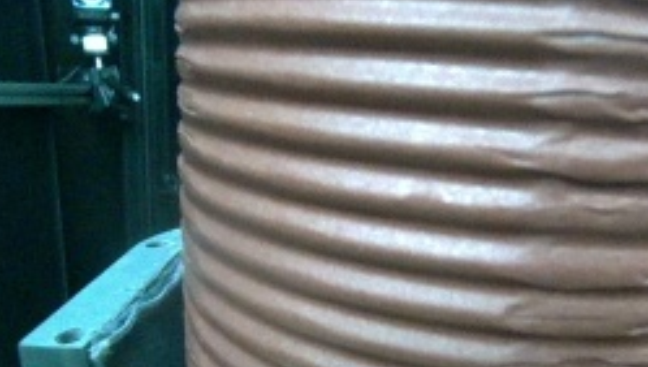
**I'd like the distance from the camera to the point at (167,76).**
about 128 centimeters

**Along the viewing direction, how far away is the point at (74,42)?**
about 121 centimeters

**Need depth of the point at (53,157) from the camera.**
about 120 centimeters

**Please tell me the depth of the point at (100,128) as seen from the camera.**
about 128 centimeters

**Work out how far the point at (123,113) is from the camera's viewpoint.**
about 126 centimeters

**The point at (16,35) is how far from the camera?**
about 112 centimeters

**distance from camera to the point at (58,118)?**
about 120 centimeters

